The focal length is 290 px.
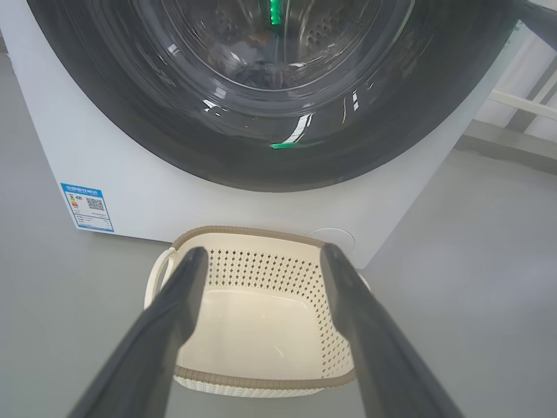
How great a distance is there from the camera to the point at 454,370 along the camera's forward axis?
19.09 inches

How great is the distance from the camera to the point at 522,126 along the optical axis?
131.7 centimetres

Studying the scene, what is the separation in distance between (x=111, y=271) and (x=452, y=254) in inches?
30.06

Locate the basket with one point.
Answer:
[261, 381]

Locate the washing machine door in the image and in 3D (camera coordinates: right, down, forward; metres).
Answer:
(272, 157), at (-0.007, -0.065, 0.356)

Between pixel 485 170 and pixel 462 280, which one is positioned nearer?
pixel 462 280

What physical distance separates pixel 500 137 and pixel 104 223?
154.1 cm

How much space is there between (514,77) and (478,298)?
1.025m

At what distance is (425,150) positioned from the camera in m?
0.393

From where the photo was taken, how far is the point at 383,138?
1.081ft

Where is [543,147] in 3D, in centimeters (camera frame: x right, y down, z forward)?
(123.2, -28.5, 128.5)

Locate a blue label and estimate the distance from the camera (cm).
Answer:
(86, 207), 46.5 cm

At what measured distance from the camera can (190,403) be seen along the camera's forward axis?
37.7cm

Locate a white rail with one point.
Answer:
(550, 113)

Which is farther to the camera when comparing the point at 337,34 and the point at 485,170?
the point at 485,170

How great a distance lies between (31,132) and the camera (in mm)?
695

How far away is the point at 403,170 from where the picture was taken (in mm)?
416

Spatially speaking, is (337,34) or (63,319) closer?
(337,34)

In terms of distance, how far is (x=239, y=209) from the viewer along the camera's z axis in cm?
46.8

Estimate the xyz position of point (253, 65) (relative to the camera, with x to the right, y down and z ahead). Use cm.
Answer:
(-3.2, -18.0, 34.7)

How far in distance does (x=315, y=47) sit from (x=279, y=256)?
31.5 centimetres
